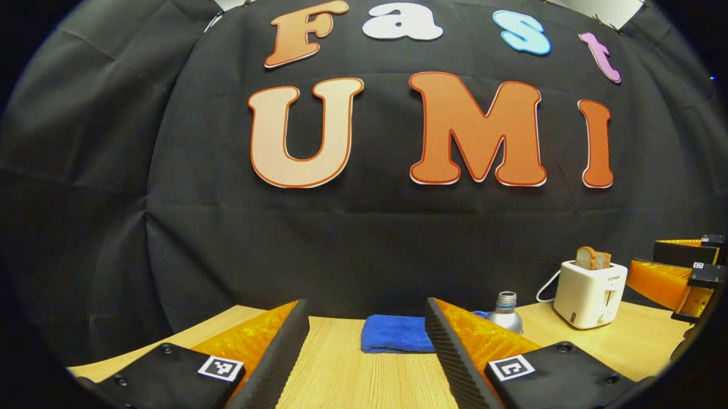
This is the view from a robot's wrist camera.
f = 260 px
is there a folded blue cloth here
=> yes
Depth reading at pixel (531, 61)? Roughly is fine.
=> roughly 50cm
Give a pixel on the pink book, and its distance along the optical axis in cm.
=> pink book not visible
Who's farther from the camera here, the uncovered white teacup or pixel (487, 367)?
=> not in the image
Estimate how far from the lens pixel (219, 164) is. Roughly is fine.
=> roughly 60cm
